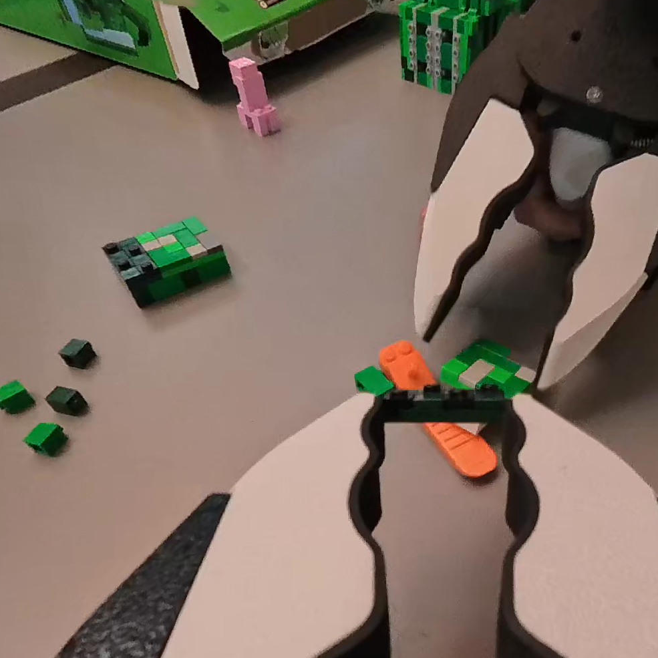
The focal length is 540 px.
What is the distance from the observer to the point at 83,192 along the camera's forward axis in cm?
38.6

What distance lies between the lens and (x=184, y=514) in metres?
0.199

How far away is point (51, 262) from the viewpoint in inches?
13.06

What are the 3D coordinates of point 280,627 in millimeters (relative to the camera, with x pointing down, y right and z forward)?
(40, -6, 67)

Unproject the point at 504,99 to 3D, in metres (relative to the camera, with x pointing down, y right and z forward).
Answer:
(-0.084, 0.069, 0.217)

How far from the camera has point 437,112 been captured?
428 millimetres

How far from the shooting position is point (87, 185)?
390mm

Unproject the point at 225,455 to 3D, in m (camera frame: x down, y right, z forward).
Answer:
(0.052, -0.038, 0.217)

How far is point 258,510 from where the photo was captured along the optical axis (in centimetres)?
9.0

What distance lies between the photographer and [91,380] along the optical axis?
259 millimetres

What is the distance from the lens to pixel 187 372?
25.5 centimetres

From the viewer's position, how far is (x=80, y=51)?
22.42 inches
